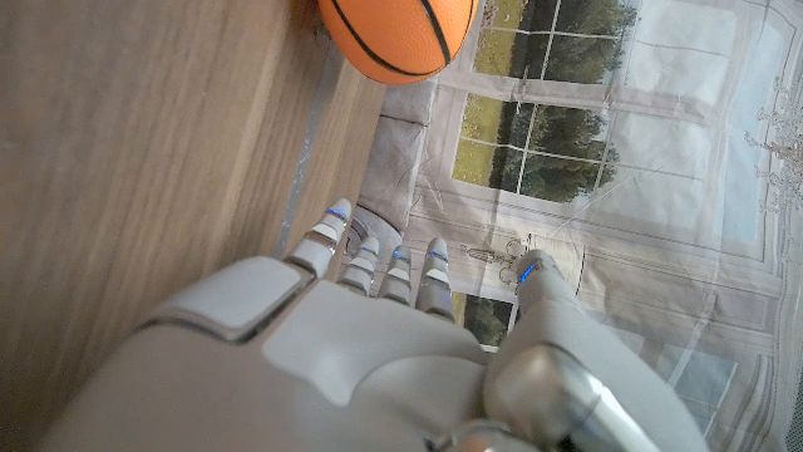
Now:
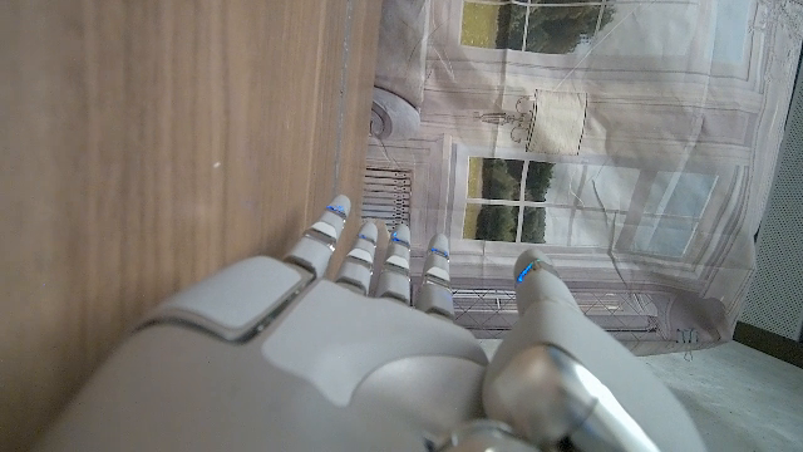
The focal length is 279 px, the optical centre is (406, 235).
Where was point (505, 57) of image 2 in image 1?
[497, 196]
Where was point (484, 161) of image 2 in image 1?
[468, 298]
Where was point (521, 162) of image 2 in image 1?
[509, 305]
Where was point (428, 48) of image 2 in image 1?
[418, 176]
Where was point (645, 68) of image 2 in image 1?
[648, 233]
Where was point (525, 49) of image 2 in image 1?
[519, 192]
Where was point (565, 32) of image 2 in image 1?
[562, 182]
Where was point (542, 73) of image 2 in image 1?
[537, 218]
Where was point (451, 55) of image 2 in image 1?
[441, 187]
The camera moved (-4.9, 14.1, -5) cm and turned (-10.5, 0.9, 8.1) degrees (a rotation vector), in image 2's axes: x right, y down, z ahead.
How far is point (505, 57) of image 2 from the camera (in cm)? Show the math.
In image 1: (497, 196)
Lens distortion: small, but non-square pixels can throw off triangulation
Estimated depth ≈ 54.5 cm
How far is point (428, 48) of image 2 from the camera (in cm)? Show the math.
In image 1: (418, 176)
Lens distortion: small, but non-square pixels can throw off triangulation
Estimated depth ≈ 54.5 cm
